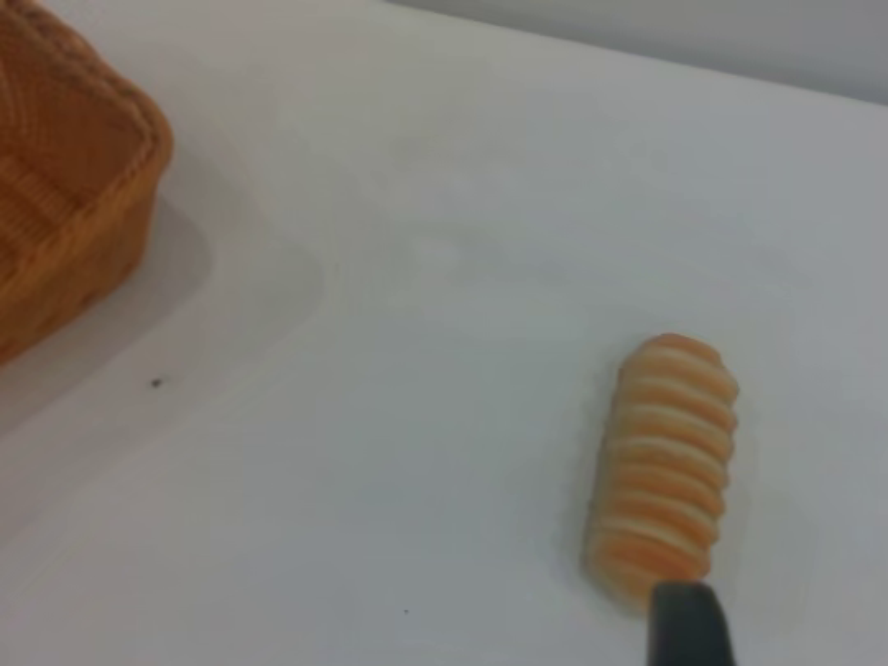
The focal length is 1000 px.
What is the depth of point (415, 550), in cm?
47.0
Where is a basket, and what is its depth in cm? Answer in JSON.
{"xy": [86, 143], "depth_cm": 51.3}
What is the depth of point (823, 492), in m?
0.509
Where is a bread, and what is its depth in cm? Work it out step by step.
Position in the image: (666, 444)
Edge pixels: (601, 462), (725, 483)
Apparent size = √((725 - 601)² + (483 - 462)²) = 126 px
Physical size ≈ 5.9 cm
Distance = focal length · physical size / apparent size = 1000 · 5.9 / 126 = 46.8 cm
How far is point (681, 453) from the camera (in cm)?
46.4
